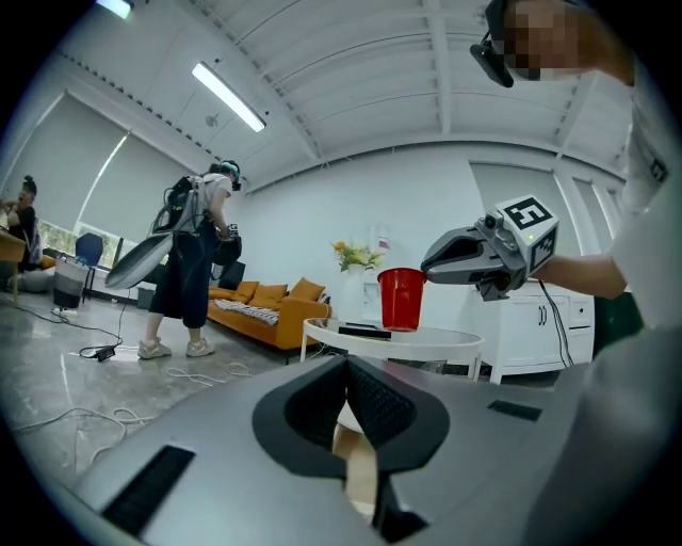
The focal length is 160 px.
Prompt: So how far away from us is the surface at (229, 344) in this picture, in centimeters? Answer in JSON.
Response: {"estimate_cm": 128.8}

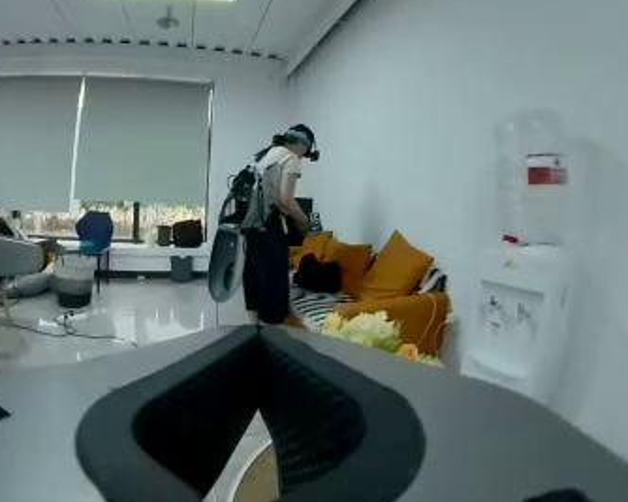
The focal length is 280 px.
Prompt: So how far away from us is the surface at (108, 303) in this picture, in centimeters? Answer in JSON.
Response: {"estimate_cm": 226.5}

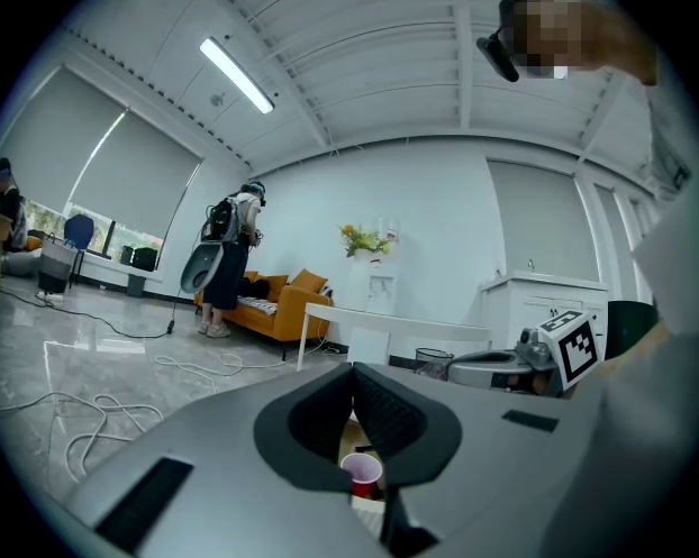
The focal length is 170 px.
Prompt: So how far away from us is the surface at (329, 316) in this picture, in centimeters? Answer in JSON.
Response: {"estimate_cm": 34.8}

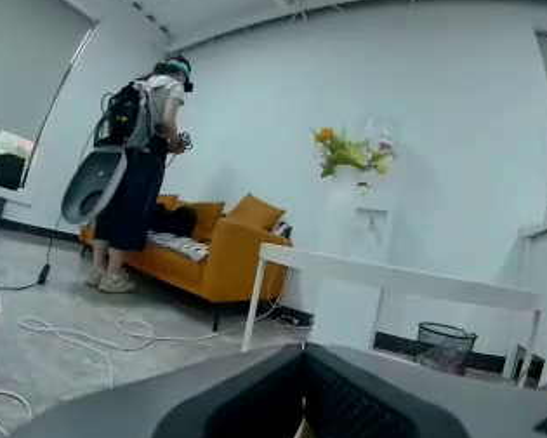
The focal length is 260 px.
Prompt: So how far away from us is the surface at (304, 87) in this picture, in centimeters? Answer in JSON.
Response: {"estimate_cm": 201.6}

